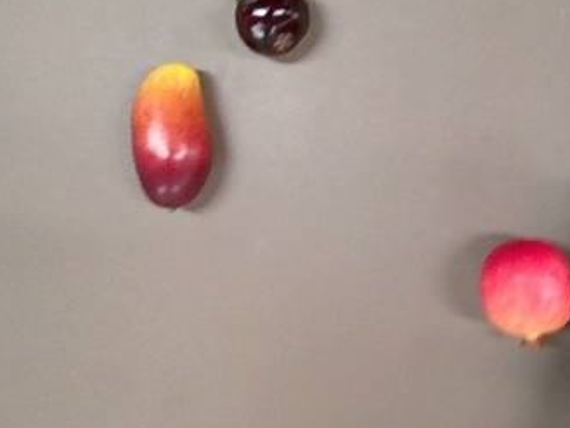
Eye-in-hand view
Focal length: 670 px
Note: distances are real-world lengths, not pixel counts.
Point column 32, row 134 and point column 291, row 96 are 25 centimetres apart.
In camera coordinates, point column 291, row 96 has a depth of 59 centimetres.
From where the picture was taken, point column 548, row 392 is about 56 centimetres away.
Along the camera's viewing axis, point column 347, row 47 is 57 centimetres out.
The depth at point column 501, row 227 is 56 centimetres.
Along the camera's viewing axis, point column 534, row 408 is 56 centimetres out.
